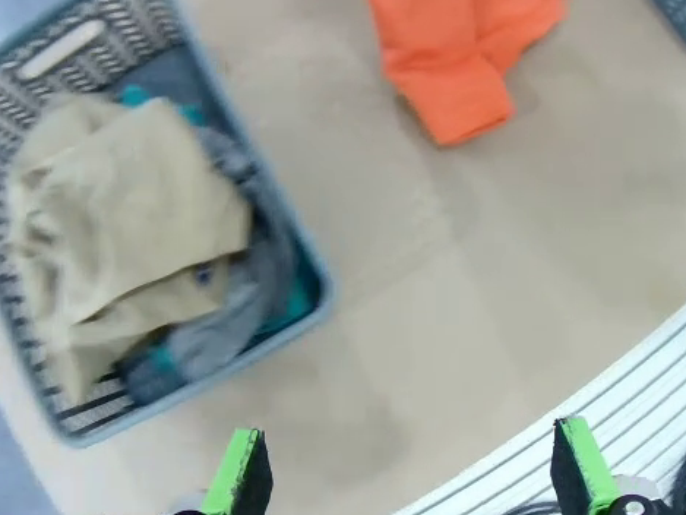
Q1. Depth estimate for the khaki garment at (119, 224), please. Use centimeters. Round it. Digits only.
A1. 28

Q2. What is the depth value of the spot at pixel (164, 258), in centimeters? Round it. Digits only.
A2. 28

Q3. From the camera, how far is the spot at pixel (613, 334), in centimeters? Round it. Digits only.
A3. 42

